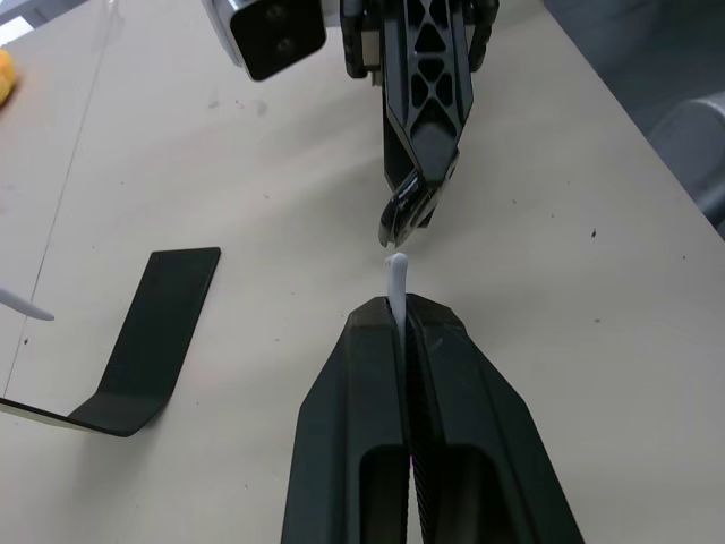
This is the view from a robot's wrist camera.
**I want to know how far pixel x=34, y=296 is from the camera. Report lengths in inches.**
about 12.9 inches

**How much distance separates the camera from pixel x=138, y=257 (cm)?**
about 30.8 centimeters

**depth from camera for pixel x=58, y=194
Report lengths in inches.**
about 15.4 inches

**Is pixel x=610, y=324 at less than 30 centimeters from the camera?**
yes

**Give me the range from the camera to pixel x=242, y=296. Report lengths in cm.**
about 25.8 centimeters

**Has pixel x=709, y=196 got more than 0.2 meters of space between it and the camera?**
yes

